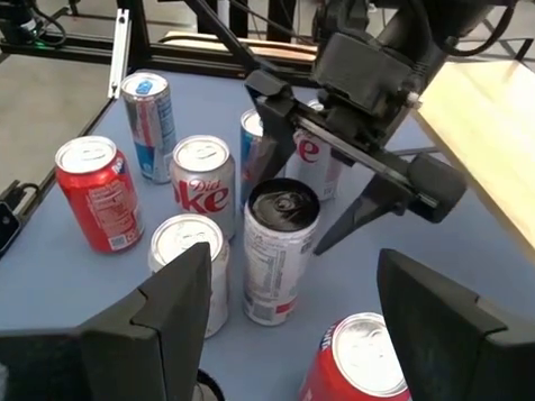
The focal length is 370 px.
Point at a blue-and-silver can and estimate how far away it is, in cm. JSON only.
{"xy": [144, 85], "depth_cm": 41.7}
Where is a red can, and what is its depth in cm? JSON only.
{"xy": [92, 167], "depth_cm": 33.6}
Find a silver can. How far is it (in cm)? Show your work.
Pixel: (201, 163)
Edges: (174, 188), (234, 186)
Span in pixels = √((234 − 174)² + (188 − 186)²) = 60 px
Actual span ≈ 6.0 cm
Distance from the camera = focal length × actual span / span in pixels = 370 × 6.0 / 60 = 37.0 cm
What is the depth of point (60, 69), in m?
2.36
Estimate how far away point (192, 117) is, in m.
0.62
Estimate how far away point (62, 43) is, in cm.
73.8
